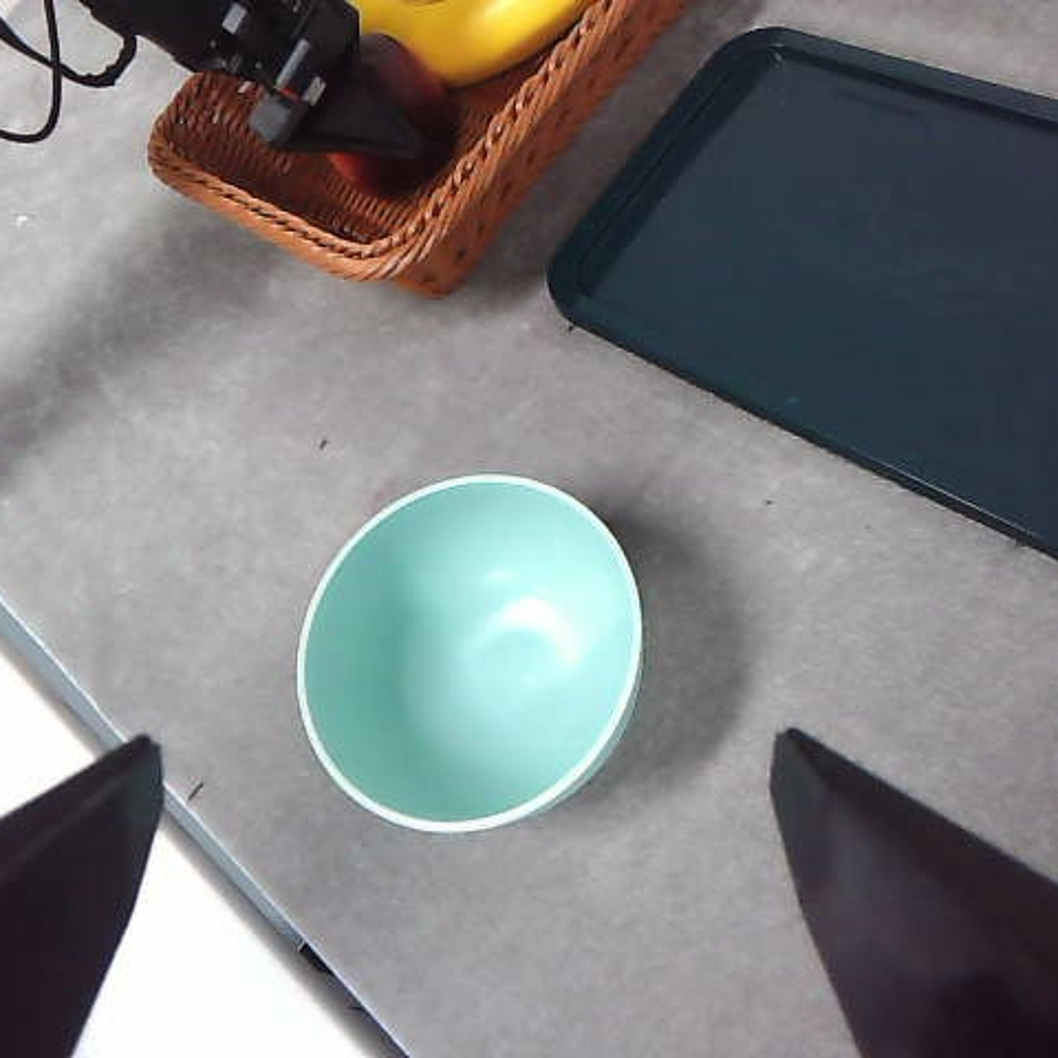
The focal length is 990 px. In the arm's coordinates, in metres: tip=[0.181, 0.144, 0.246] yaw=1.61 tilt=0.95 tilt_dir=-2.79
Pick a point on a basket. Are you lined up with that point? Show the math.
Basket: pixel (422, 241)
Going straight down, the gripper lands at: (752, 959)
Offset right in the picture ≈ -0.082 m
Offset up in the picture ≈ 0.256 m
Picture right, in the arm's axes = (cos(yaw), sin(yaw)) = (cos(1.61), sin(1.61)) = (-0.039, 0.999)
Picture up, in the arm's axes = (-sin(yaw), cos(yaw)) = (-0.999, -0.039)
Move = offset right × picture right + offset up × picture up = -0.082 × (-0.039, 0.999) + 0.256 × (-0.999, -0.039) = (-0.253, -0.092) m
Target = tip + move = (0.181, 0.144) + (-0.253, -0.092) = (-0.072, 0.052) m
Distance to move = √((-0.253)² + (-0.092)²) = 0.269 m
Lined up (within 0.02 m)? 0.269 ≥ 0.02, so no
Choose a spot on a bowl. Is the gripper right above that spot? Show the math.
Bowl: pixel (472, 640)
Going straight down, the gripper lands at: (752, 959)
Offset right in the picture ≈ -0.087 m
Offset up in the picture ≈ 0.113 m
Picture right, in the arm's axes = (cos(yaw), sin(yaw)) = (cos(1.61), sin(1.61)) = (-0.039, 0.999)
Picture up, in the arm's axes = (-sin(yaw), cos(yaw)) = (-0.999, -0.039)
Move = offset right × picture right + offset up × picture up = -0.087 × (-0.039, 0.999) + 0.113 × (-0.999, -0.039) = (-0.109, -0.091) m
Target = tip + move = (0.181, 0.144) + (-0.109, -0.091) = (0.072, 0.053) m
Distance to move = √((-0.109)² + (-0.091)²) = 0.142 m
Lined up (within 0.02 m)? 0.142 ≥ 0.02, so no
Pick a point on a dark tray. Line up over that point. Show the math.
Dark tray: pixel (893, 254)
Going straight down, the gripper lands at: (752, 959)
Offset right in the picture ≈ 0.088 m
Offset up in the picture ≈ 0.244 m
Picture right, in the arm's axes = (cos(yaw), sin(yaw)) = (cos(1.61), sin(1.61)) = (-0.039, 0.999)
Picture up, in the arm's axes = (-sin(yaw), cos(yaw)) = (-0.999, -0.039)
Move = offset right × picture right + offset up × picture up = 0.088 × (-0.039, 0.999) + 0.244 × (-0.999, -0.039) = (-0.247, 0.078) m
Target = tip + move = (0.181, 0.144) + (-0.247, 0.078) = (-0.066, 0.222) m
Distance to move = √((-0.247)² + 0.078²) = 0.259 m
Already lined up (within 0.02 m)? 0.259 ≥ 0.02, so no
